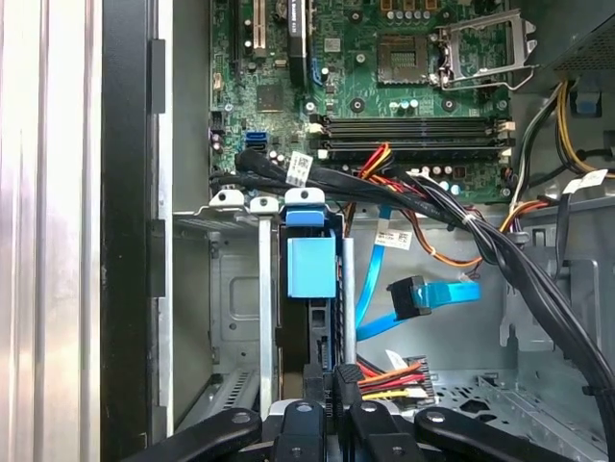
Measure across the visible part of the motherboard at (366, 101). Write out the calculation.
Actual size ≈ 24.3 cm
Opposite edges: (211, 101), (508, 101)
Size in the image = 508 - 211 = 297 px
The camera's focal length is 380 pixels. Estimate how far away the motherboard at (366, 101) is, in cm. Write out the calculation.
Distance from the camera = focal length × actual size / size in the image = 380 × 24.3 / 297 = 31.1 cm
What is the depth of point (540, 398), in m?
0.280
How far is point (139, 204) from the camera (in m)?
0.151
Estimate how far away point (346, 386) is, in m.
0.134
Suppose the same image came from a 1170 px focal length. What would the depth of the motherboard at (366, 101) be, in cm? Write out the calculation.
Distance from the camera = focal length × actual size / size in the image = 1170 × 24.3 / 297 = 95.7 cm
